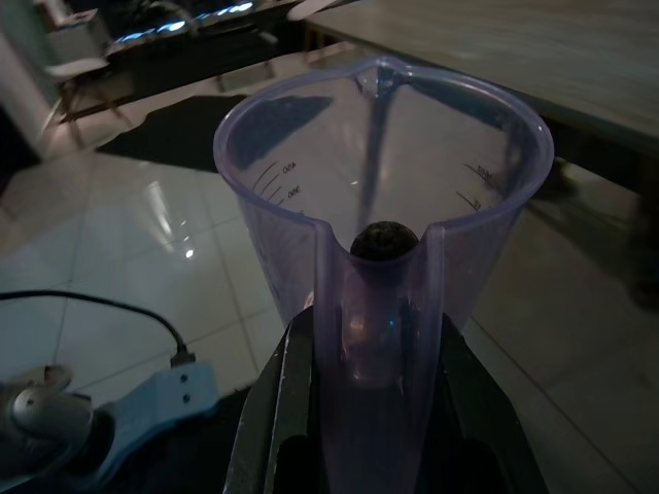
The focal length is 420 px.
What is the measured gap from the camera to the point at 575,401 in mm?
867

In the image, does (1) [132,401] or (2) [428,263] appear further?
(1) [132,401]

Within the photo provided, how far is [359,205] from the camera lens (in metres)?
0.17

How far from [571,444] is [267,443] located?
3.206 ft

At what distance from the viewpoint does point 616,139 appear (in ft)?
1.09

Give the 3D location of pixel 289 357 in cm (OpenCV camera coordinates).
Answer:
(-0.7, 2.2, 7.5)

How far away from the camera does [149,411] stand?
1.069ft

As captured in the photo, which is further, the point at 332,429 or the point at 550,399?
the point at 550,399

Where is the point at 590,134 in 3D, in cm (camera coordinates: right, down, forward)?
(22.2, -8.8, 35.5)

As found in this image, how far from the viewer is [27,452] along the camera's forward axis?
0.916 ft

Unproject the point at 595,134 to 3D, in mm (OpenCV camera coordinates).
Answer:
(222, -87, 348)

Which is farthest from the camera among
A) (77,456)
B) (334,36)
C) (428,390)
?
(334,36)

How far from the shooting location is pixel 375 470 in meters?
0.09

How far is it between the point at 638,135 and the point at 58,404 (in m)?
0.47

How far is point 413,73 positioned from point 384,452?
11.0cm

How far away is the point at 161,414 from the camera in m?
0.32

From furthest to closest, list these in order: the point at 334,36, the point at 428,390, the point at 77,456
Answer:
the point at 334,36
the point at 77,456
the point at 428,390

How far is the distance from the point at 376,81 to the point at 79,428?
0.32 meters

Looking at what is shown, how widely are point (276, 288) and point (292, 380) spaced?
0.156ft

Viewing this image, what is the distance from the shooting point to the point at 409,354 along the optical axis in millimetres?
78

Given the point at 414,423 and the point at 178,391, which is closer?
the point at 414,423

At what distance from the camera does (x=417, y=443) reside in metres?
0.08

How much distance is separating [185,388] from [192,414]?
0.02 m
